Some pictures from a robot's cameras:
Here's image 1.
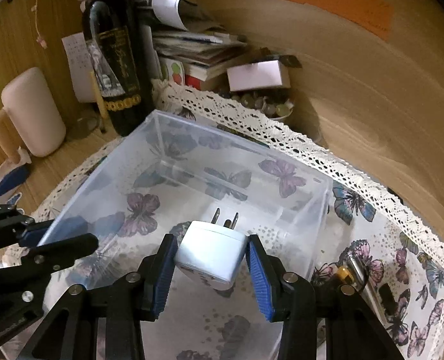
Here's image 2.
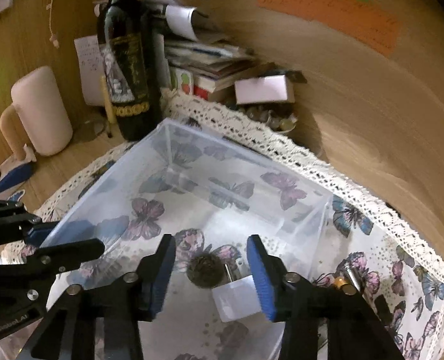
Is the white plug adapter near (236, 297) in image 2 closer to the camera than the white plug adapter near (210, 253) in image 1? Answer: nope
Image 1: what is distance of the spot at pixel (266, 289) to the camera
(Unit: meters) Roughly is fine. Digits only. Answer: 0.07
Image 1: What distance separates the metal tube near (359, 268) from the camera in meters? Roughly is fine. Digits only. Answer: 0.15
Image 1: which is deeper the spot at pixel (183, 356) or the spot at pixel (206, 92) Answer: spot at pixel (206, 92)
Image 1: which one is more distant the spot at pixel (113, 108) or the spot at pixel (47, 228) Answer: spot at pixel (113, 108)
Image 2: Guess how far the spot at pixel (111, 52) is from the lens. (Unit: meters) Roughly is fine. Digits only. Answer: 0.17
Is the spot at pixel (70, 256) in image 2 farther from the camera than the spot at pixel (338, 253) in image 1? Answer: nope
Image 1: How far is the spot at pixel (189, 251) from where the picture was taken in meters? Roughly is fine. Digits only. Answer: 0.10
